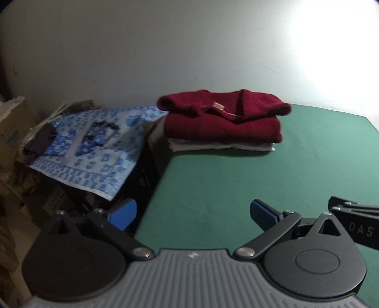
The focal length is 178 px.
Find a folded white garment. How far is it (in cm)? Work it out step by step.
Position in the image: (220, 147)
Edges: (168, 145), (274, 149)
Size in pixels = sqrt((274 - 168)**2 + (149 - 145)**2) = 106 px
Physical size ~ 26.1 cm
Depth = focal length * physical size / size in pixels = 178 * 26.1 / 106 = 43.8 cm
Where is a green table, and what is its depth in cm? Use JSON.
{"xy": [237, 184], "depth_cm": 33.5}
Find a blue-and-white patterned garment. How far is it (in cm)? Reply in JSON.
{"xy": [95, 147], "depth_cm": 52.8}
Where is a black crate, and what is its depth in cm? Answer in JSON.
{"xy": [144, 180], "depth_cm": 81.4}
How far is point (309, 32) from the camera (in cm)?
39.4
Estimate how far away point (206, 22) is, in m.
0.476
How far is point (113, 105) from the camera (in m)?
0.772
